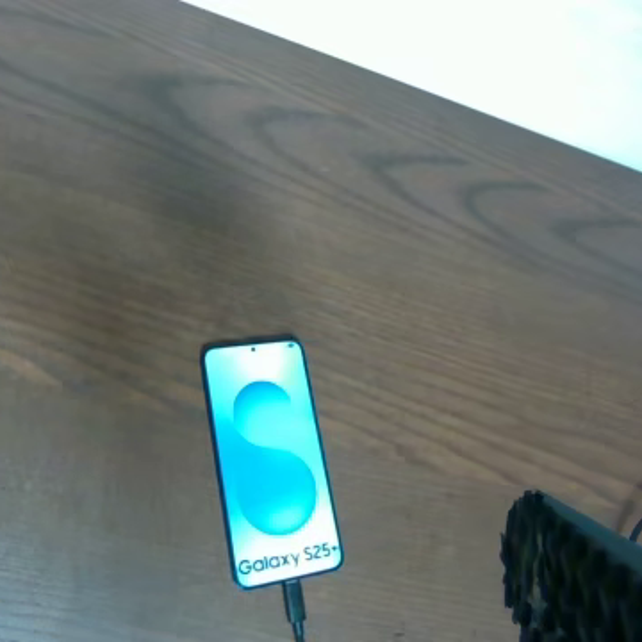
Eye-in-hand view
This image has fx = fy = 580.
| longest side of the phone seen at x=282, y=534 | 6.2 inches |
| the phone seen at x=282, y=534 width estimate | 2.9 inches |
